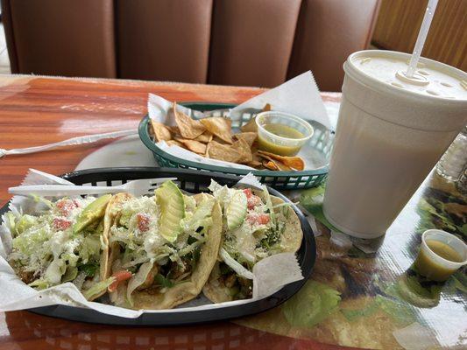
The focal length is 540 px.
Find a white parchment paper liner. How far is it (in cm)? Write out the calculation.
Location: (279, 99)
Edge pixels: (151, 118), (322, 102)
Span in pixels = sqrt((322 - 151)**2 + (118 - 102)**2) = 172 px
Physical span ~ 23.6 cm
Distance = focal length * physical span / span in pixels = 540 * 23.6 / 172 = 74.1 cm
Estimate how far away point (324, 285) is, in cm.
49.8
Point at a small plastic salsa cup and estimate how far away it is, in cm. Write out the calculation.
Location: (282, 132)
Edge pixels: (258, 128), (310, 137)
Span in pixels = sqrt((310 - 258)**2 + (137 - 128)**2) = 53 px
Physical span ~ 6.9 cm
Distance = focal length * physical span / span in pixels = 540 * 6.9 / 53 = 70.3 cm
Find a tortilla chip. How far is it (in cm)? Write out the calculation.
Location: (286, 159)
Edge pixels: (258, 151), (304, 165)
Span in pixels = sqrt((304 - 258)**2 + (165 - 151)**2) = 48 px
Physical span ~ 5.6 cm
Distance = focal length * physical span / span in pixels = 540 * 5.6 / 48 = 63.0 cm
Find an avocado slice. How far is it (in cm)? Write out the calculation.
Location: (170, 210)
Edge pixels: (169, 181), (172, 241)
Span in pixels = sqrt((172 - 169)**2 + (241 - 181)**2) = 60 px
Physical span ~ 5.6 cm
Distance = focal length * physical span / span in pixels = 540 * 5.6 / 60 = 50.4 cm
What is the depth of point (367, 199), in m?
0.53
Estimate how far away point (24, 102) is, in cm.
70.3
